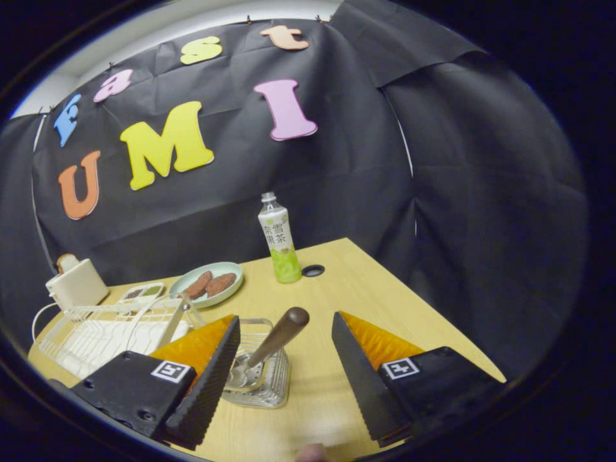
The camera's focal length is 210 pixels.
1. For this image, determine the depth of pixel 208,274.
502 mm.
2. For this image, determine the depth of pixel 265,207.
407 mm.
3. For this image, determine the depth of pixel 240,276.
447 mm.
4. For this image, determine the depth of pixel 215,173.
614 mm.
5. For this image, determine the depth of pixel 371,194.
757 mm.
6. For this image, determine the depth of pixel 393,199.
774 mm.
